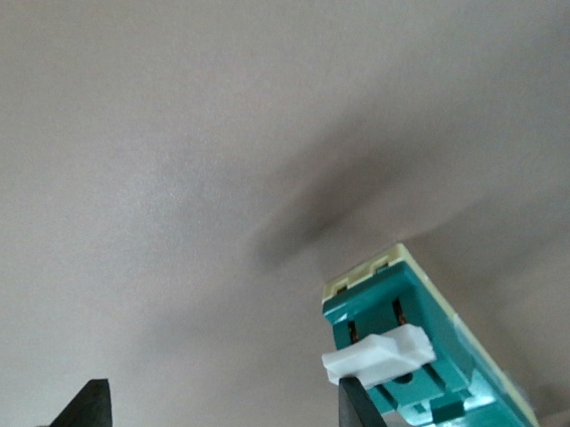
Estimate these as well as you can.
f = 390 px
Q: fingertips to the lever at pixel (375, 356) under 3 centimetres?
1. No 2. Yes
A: 1.
